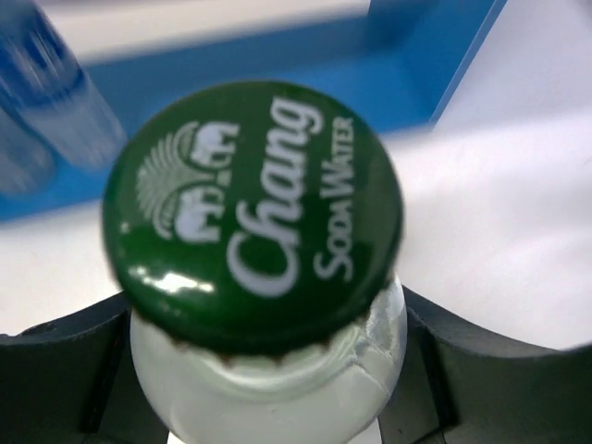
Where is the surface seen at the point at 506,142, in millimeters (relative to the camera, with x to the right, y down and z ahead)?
(243, -93, 411)

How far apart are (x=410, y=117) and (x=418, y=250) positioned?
0.155m

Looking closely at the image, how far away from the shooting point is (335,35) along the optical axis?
1.504ft

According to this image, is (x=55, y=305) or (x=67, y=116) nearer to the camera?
(x=67, y=116)

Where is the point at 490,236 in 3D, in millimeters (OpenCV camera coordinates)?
(201, 12, 368)

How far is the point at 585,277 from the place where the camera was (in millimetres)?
354

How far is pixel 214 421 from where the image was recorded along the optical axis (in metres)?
0.071

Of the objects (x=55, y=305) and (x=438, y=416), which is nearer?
(x=438, y=416)

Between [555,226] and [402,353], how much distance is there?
0.374 m

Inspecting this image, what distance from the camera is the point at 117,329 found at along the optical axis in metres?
0.083

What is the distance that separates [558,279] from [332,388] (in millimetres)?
377

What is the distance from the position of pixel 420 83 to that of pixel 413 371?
0.401 meters

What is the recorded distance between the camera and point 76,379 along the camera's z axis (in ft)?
0.211

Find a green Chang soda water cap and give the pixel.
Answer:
(254, 213)

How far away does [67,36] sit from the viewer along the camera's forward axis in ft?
1.513

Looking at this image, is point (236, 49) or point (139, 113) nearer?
point (139, 113)

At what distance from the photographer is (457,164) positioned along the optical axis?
15.75 inches

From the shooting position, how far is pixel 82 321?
82mm
